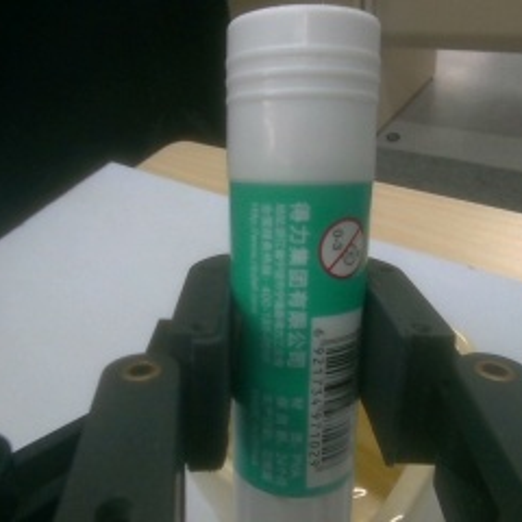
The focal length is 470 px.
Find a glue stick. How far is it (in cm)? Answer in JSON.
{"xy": [303, 48], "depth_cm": 7.2}
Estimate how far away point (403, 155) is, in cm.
170.2
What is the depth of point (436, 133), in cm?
177.3
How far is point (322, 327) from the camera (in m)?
0.08
